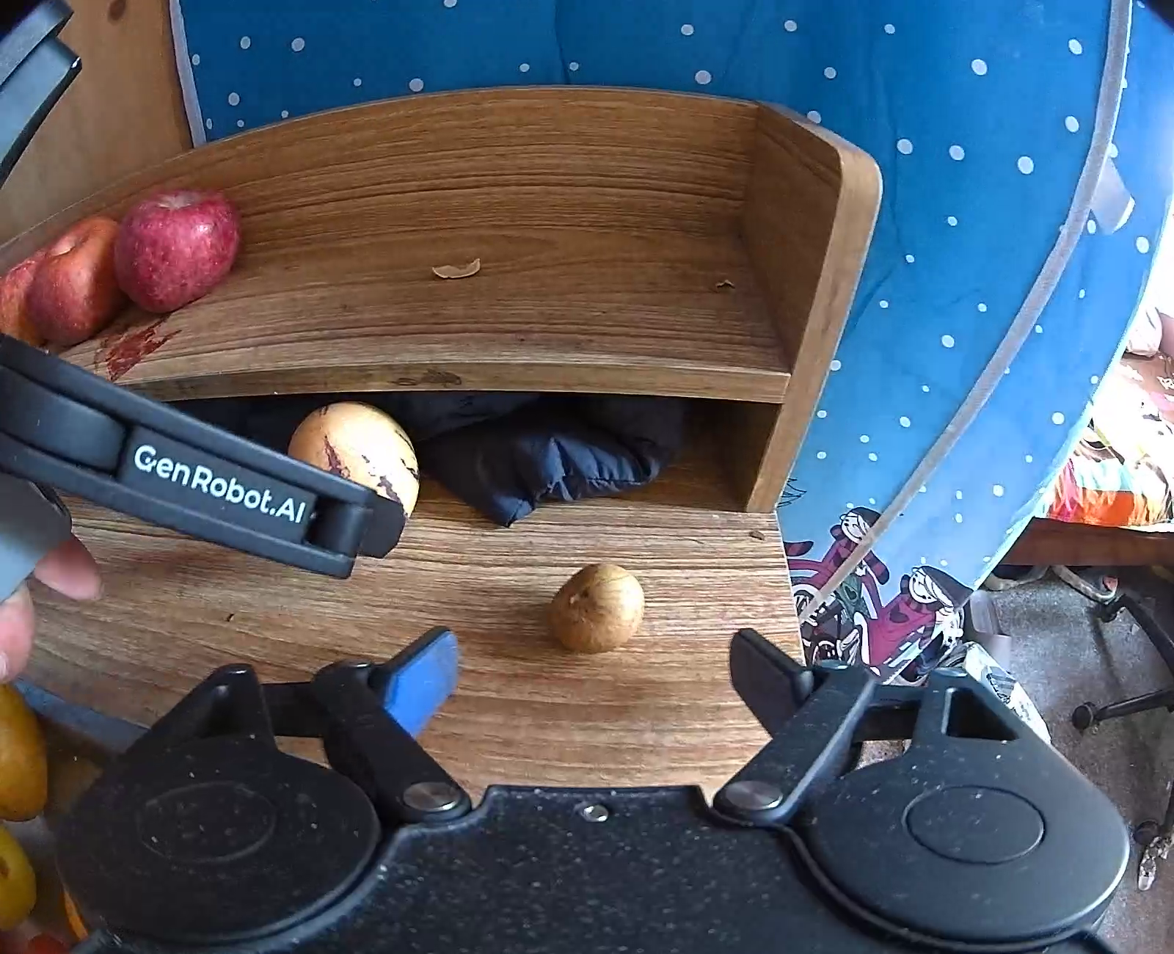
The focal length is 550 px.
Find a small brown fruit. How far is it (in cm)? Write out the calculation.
Location: (596, 610)
Edge pixels: (549, 608), (643, 608)
Span in the image = 643 − 549 = 94 px
Physical span ≈ 2.9 cm
Distance from the camera = focal length × physical span / span in the image = 550 × 2.9 / 94 = 17.0 cm
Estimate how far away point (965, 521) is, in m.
0.275
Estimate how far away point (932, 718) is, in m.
0.069
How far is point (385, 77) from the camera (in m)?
0.173
